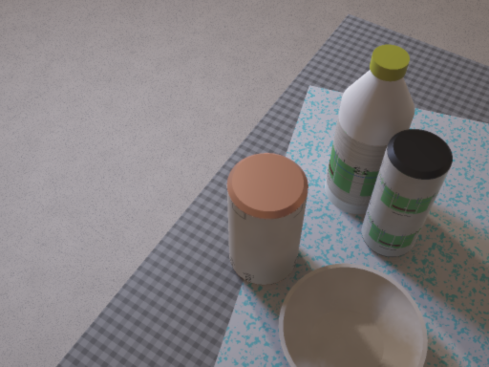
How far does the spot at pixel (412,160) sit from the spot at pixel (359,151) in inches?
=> 2.5
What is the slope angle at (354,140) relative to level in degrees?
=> 90
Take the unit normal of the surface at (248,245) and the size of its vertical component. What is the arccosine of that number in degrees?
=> 90
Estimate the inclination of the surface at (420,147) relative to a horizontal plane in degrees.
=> 0
